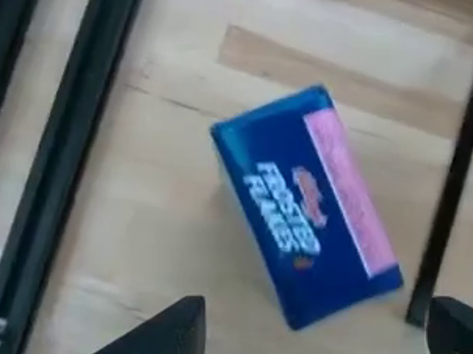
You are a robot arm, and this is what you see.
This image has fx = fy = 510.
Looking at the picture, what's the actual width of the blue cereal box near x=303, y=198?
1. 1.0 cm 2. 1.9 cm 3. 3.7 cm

3. 3.7 cm

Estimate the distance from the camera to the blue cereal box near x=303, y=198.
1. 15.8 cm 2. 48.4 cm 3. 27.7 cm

1. 15.8 cm

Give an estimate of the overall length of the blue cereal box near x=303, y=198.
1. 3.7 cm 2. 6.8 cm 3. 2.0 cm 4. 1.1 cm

2. 6.8 cm

